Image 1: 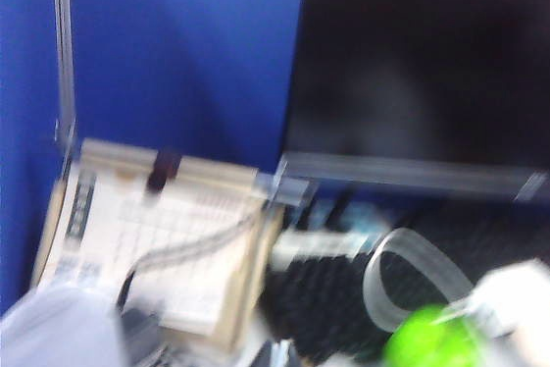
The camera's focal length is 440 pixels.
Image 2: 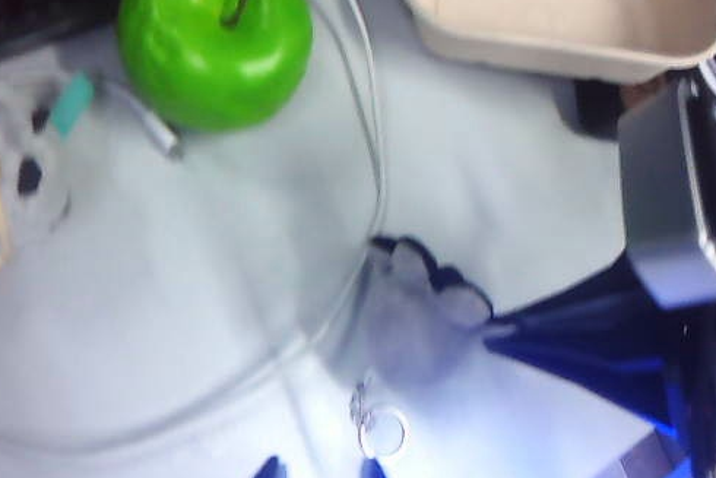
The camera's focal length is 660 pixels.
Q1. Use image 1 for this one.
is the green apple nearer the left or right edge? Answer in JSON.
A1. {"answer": "right"}

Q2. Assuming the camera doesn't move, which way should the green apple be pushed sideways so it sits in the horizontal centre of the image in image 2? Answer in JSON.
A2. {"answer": "right"}

